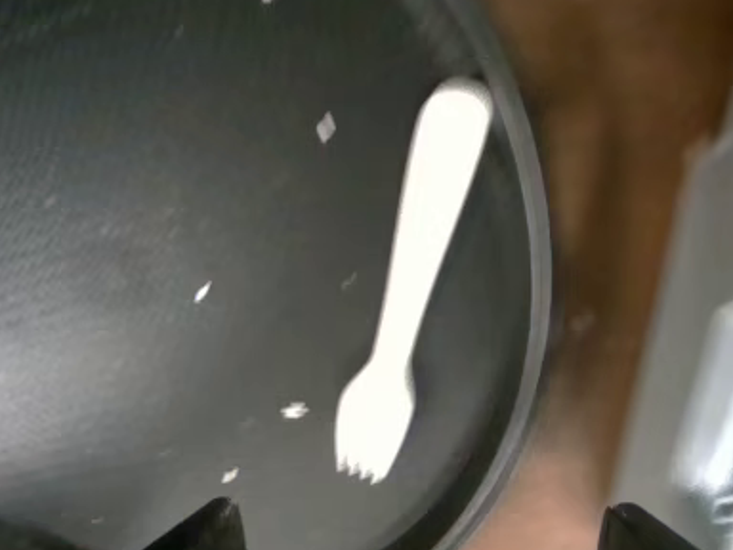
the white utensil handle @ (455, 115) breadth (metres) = 0.022
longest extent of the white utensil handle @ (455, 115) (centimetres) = 10.7
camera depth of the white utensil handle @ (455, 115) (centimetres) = 21.5
